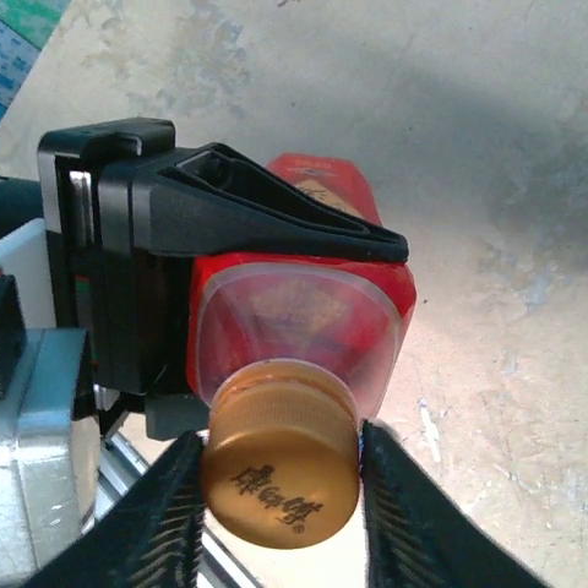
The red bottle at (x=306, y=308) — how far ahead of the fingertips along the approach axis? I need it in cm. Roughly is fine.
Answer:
3 cm
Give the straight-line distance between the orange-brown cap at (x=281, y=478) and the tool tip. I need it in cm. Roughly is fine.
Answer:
1 cm
